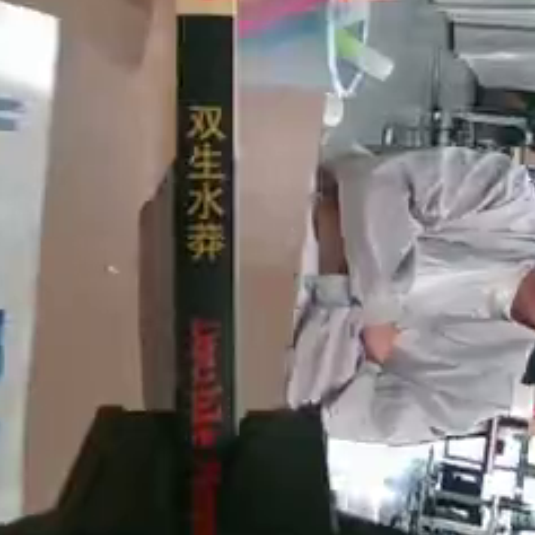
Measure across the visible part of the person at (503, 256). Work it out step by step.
Real span ≈ 40.5 cm
Opposite edges: (503, 154), (503, 411)
Apparent span = 411 − 154 = 257 px
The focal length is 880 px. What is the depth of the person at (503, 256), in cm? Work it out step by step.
Distance from the camera = focal length × real span ÷ apparent span = 880 × 40.5 ÷ 257 = 138.7 cm
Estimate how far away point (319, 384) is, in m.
1.276
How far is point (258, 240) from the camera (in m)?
0.724
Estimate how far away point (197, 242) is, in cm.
13.4
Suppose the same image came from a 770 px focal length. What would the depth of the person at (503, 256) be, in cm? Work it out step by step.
Distance from the camera = focal length × real span ÷ apparent span = 770 × 40.5 ÷ 257 = 121.3 cm
